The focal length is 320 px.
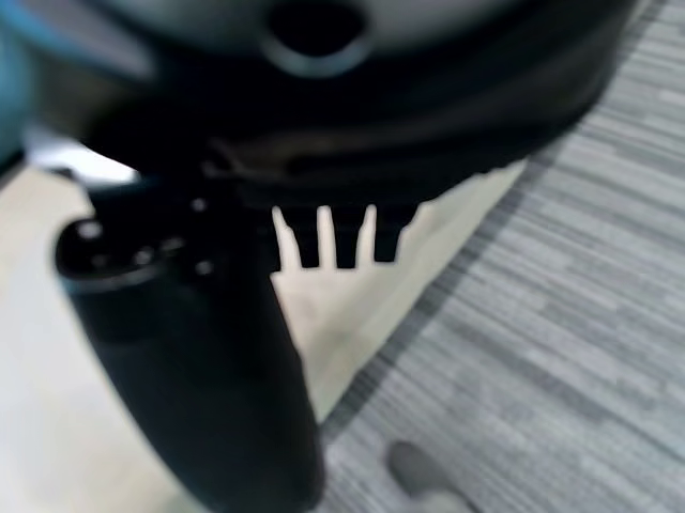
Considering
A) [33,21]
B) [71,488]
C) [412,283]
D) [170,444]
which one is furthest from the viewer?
[412,283]

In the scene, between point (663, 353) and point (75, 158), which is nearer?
point (75, 158)

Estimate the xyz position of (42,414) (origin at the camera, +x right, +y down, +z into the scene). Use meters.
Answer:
(-0.282, 0.139, 0.301)

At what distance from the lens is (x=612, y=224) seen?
66.8cm

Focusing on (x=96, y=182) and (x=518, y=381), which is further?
(x=518, y=381)

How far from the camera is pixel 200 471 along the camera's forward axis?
0.08m

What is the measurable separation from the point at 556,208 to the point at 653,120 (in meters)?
0.36

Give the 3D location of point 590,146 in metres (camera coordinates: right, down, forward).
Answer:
(0.587, -0.285, 0.759)

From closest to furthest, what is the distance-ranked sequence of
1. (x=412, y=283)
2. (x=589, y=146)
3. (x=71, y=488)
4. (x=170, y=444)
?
(x=170, y=444) < (x=71, y=488) < (x=412, y=283) < (x=589, y=146)

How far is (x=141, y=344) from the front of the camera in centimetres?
6.4

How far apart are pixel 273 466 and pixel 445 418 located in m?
0.57

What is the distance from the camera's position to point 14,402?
12.36 inches

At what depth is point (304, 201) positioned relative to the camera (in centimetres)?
7.6

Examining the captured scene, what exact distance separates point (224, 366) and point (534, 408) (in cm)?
64.2

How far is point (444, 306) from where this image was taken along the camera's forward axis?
660mm

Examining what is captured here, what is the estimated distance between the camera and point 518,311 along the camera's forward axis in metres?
0.63

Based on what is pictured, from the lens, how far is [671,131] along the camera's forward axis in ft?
2.41

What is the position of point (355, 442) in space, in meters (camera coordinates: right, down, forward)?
(0.026, 0.319, 0.586)

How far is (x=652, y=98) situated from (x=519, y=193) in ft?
1.45

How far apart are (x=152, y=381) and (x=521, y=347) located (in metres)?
0.66

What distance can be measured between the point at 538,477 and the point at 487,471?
0.08m

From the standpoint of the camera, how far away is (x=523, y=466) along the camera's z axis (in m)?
0.52

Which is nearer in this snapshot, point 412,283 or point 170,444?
point 170,444
